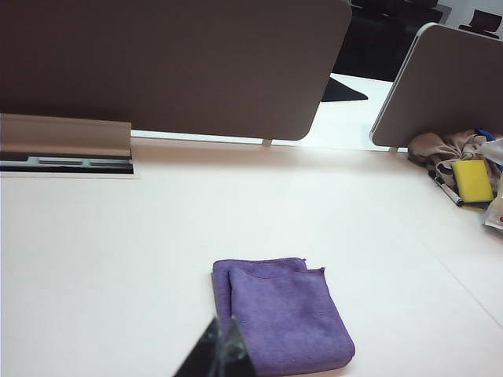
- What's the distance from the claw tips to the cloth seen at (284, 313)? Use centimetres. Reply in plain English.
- The Euclidean distance from the gripper fingertips to the cloth is 38.5 cm.
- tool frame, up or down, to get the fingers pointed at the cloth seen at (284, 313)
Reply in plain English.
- For pointing at the cloth seen at (284, 313), the required vertical shift in the end effector's frame is down.
